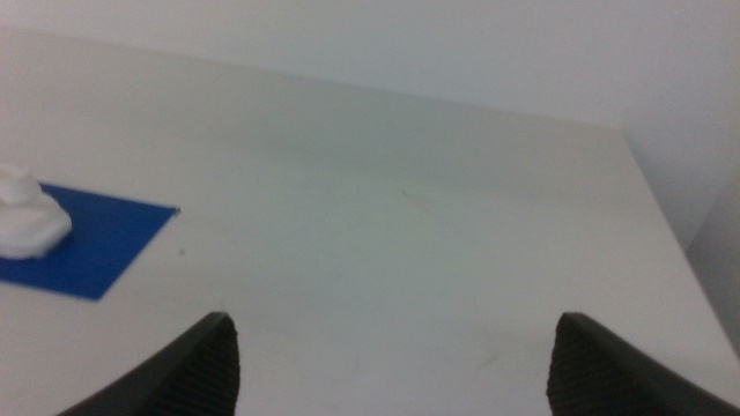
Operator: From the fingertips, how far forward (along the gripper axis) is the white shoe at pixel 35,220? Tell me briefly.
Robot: It's 21.2 cm.
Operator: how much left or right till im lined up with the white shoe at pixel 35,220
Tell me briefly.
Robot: I'd say 22.3 cm left.
